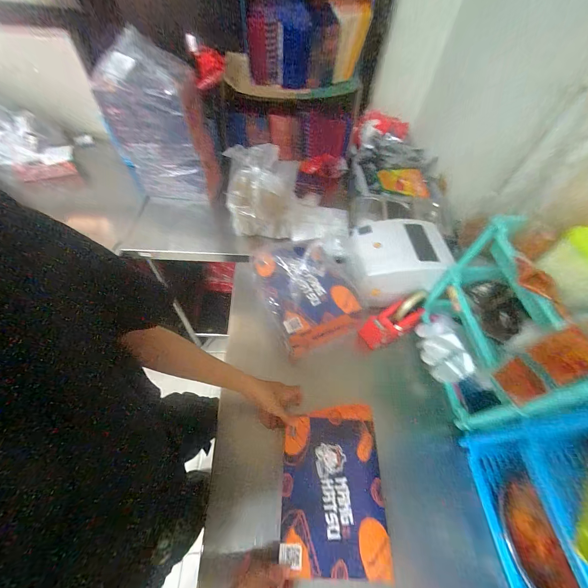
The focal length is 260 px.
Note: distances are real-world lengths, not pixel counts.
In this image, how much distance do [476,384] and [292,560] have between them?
0.467 m

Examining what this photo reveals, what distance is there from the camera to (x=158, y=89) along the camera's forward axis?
62.2cm

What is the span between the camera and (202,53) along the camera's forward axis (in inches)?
31.70

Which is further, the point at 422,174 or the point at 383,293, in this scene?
the point at 422,174

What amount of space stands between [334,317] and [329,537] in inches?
14.12

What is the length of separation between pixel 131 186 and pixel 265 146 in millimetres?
710

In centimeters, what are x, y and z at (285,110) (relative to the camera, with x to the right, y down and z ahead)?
(-2.9, -59.8, 85.0)

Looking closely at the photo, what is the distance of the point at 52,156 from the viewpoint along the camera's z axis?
90.3 cm

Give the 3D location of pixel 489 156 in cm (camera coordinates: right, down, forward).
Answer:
(69.6, -49.0, 92.8)

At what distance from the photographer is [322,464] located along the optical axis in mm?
462

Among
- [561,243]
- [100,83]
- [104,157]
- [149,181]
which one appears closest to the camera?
[561,243]

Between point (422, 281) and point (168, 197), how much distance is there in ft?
2.686

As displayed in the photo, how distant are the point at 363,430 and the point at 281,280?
1.068 feet

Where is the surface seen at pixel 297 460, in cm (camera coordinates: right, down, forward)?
(0.7, 29.8, 46.6)

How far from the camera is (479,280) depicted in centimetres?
56.1

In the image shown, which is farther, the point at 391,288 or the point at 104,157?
the point at 104,157

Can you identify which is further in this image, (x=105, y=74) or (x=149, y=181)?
(x=149, y=181)

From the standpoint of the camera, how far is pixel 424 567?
56.1 cm

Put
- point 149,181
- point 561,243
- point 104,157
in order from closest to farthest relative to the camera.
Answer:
point 561,243, point 149,181, point 104,157

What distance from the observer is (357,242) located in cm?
65.4

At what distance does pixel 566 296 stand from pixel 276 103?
0.911 metres

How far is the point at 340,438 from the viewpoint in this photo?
48.3 cm

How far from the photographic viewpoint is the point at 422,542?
597 mm
